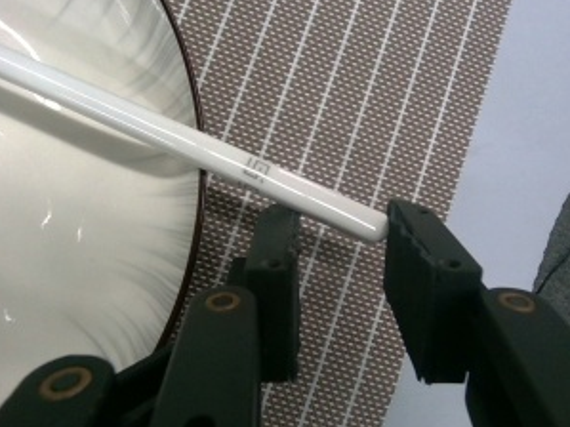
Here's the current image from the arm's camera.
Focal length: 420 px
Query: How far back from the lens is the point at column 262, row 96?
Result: about 13.1 cm
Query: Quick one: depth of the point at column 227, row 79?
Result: about 13.1 cm
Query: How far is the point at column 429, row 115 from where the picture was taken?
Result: about 13.5 cm
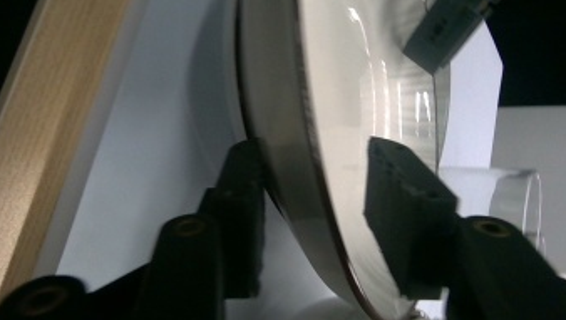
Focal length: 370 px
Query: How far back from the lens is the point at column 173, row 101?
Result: about 13.8 cm
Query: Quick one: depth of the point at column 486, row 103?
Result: about 46.3 cm
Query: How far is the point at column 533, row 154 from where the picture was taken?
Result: about 141.0 cm
